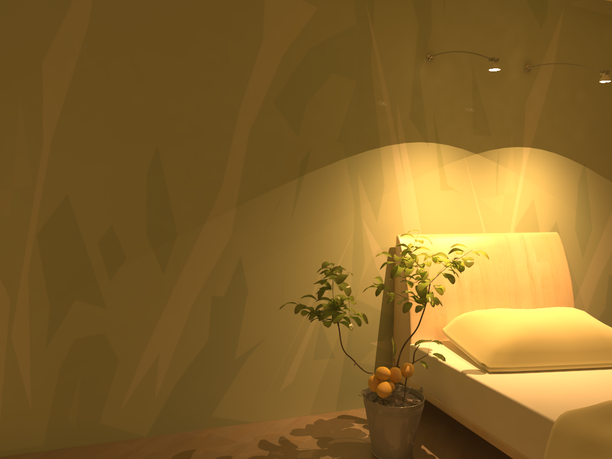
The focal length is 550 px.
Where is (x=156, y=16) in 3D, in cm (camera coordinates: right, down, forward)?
(-64, -90, 231)

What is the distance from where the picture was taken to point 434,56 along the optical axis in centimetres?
278

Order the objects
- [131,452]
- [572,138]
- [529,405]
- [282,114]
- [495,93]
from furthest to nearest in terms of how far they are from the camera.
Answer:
[572,138], [495,93], [282,114], [131,452], [529,405]

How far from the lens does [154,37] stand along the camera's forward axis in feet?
7.61

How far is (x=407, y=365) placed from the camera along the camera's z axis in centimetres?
228

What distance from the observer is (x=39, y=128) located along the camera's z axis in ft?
7.21

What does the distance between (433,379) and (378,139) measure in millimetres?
1164

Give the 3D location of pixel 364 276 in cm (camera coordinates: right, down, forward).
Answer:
(30, 24, 274)

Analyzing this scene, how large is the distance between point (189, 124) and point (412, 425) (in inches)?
62.3

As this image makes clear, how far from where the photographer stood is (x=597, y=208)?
127 inches

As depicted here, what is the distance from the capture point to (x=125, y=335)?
2.37 meters

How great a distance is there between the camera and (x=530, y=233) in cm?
301

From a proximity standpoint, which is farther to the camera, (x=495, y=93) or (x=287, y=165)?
(x=495, y=93)

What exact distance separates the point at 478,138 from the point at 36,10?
2.16 m

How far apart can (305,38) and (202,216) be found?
96cm

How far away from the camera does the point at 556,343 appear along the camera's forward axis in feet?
7.53

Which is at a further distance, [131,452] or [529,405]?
[131,452]

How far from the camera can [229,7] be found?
2415 millimetres

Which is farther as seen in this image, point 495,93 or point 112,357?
point 495,93

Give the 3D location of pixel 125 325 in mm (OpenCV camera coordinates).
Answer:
(-785, 418, 2370)

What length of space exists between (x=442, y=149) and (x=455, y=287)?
2.33 feet

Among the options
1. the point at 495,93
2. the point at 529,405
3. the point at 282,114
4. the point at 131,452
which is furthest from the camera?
the point at 495,93

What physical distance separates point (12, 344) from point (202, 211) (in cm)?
94
